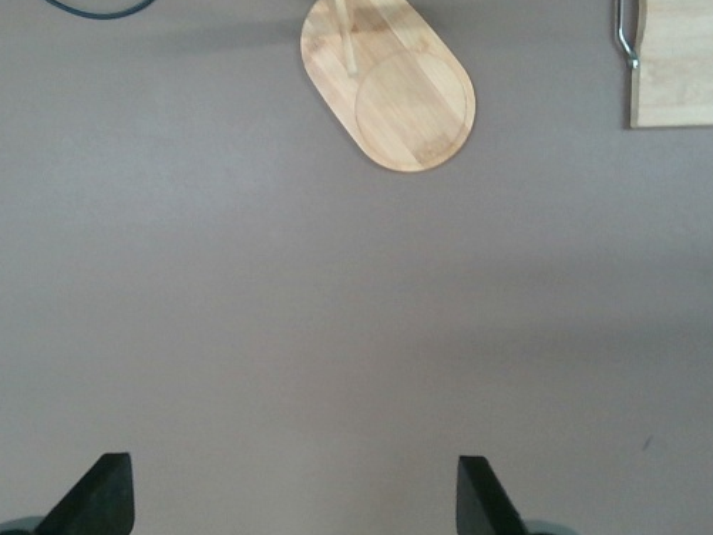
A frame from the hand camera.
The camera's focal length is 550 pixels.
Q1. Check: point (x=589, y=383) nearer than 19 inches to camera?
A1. no

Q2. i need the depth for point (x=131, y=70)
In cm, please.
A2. The camera is 61 centimetres from point (x=131, y=70).

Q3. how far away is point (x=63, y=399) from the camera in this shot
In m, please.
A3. Roughly 0.65 metres from the viewpoint.

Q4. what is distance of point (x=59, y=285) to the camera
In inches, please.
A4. About 25 inches from the camera.

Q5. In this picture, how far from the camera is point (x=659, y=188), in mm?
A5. Roughly 620 millimetres.

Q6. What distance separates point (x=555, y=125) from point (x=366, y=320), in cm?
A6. I'd say 30 centimetres.

